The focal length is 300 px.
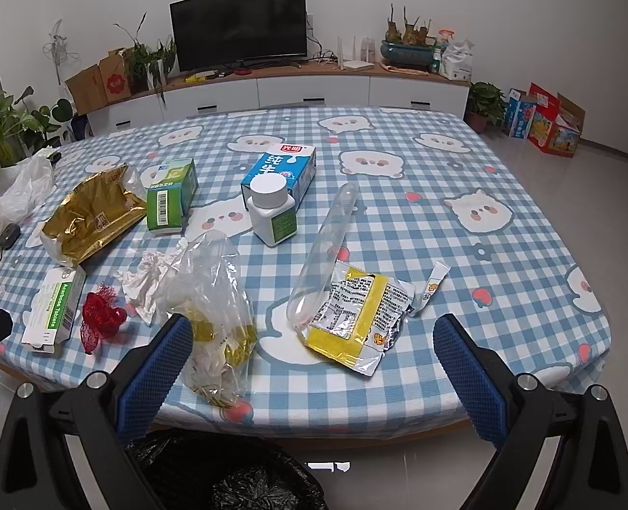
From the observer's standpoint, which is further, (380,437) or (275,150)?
(275,150)

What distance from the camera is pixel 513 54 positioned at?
1291 millimetres

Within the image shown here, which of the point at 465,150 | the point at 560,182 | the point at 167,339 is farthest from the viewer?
the point at 560,182

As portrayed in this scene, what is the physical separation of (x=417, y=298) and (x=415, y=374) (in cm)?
7.8

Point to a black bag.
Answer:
(236, 492)

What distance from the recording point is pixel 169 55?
1.241m

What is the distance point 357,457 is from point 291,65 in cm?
170.5

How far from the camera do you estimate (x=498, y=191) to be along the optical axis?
0.394m

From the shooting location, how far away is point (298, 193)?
356mm

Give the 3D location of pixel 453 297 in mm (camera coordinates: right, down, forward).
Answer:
(138, 44, 272)

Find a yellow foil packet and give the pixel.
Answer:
(356, 315)

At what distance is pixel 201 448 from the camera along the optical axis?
376 millimetres

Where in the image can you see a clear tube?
(325, 249)

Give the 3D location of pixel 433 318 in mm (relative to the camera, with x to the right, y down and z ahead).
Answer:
(111, 60, 259)

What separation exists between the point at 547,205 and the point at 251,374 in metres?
1.543

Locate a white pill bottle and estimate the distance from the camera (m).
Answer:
(272, 211), 0.293 m

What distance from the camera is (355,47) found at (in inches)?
53.51

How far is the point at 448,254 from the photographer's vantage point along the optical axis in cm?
31.1

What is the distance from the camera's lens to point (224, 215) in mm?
365

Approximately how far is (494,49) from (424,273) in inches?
76.06

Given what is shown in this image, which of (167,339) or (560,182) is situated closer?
(167,339)
